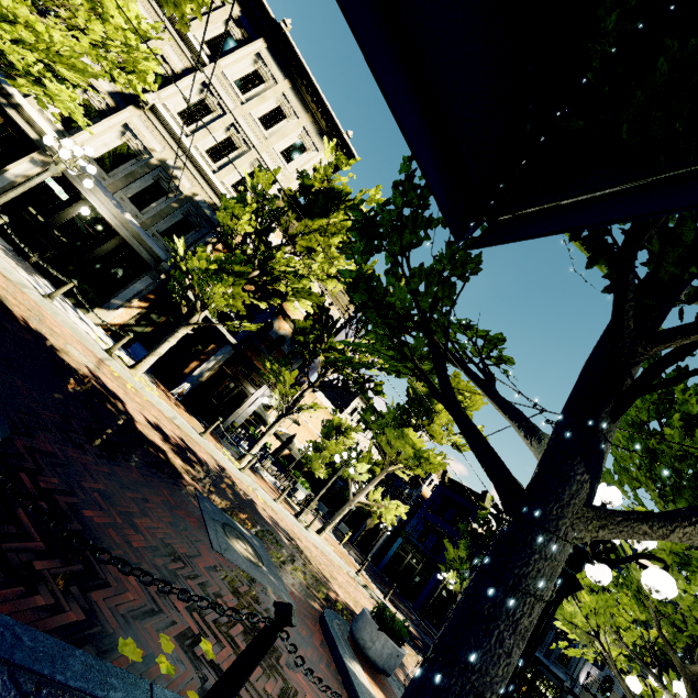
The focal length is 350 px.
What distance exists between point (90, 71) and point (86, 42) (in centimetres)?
89

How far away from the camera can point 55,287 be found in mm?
12495

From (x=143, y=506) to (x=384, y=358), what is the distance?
3.68 meters

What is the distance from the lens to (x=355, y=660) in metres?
5.85

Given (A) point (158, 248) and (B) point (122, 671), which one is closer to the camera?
(B) point (122, 671)

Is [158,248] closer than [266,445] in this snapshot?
Yes

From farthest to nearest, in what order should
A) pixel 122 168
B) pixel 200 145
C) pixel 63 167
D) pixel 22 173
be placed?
pixel 200 145, pixel 122 168, pixel 22 173, pixel 63 167

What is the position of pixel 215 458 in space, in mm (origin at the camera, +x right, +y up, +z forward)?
(-4463, -3685, 11809)

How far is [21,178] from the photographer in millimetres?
12083

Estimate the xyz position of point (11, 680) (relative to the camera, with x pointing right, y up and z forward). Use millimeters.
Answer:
(-1540, -1514, 1609)

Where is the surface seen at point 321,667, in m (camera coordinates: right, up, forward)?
(-0.38, -4.45, 4.91)

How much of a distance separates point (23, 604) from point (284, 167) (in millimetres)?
17872

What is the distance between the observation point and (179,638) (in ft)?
9.97

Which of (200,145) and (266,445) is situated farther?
(266,445)

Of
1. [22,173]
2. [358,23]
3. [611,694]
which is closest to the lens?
[358,23]

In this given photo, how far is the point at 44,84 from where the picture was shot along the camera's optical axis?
925cm

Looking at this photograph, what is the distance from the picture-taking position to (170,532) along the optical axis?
179 inches

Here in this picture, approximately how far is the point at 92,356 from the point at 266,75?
1454cm

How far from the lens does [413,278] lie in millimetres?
2625

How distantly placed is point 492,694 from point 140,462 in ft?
19.3

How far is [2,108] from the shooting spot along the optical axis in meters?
11.9

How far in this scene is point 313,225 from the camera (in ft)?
40.3

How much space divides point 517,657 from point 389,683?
6.70 metres
